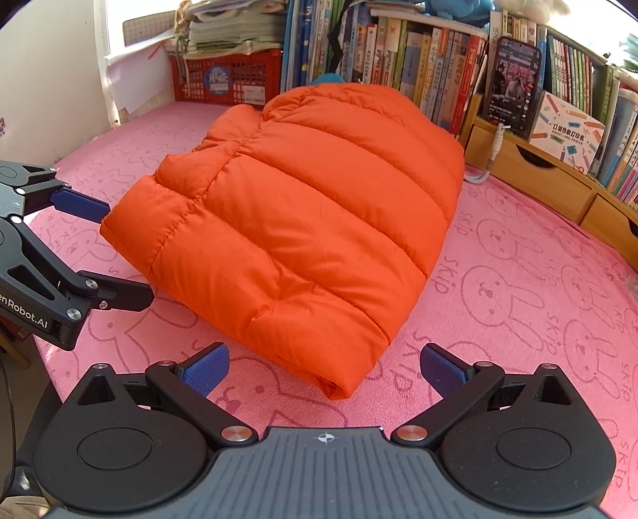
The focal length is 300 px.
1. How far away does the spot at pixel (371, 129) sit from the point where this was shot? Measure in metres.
Estimated at 0.228 m.
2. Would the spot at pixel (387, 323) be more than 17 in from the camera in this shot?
No
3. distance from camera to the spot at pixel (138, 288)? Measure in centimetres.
Looks like 14.8 cm.
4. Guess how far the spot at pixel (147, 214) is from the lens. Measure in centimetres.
Around 17.9 cm.
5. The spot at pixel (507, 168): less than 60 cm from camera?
Yes
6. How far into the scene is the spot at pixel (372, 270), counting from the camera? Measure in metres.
Maybe 0.181 m.
